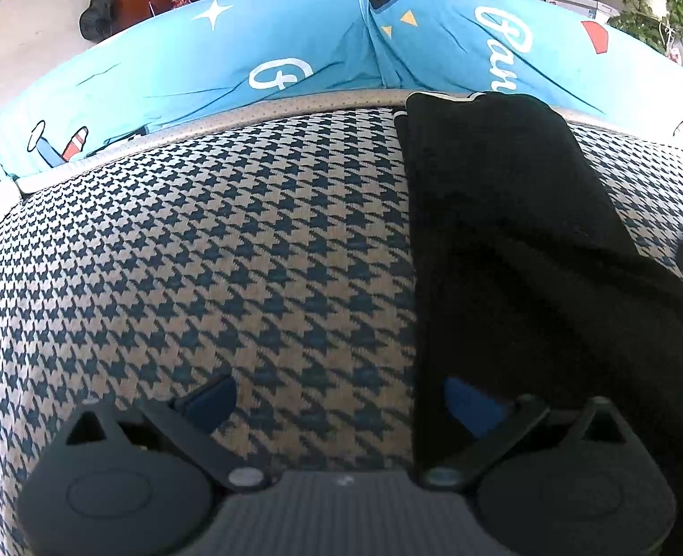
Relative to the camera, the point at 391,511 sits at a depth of 47 mm.
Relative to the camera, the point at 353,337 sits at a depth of 171 mm.
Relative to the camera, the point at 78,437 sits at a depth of 59 mm.
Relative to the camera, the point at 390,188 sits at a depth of 244 mm.
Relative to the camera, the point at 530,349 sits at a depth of 148 mm.
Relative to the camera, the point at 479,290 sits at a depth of 172 mm.
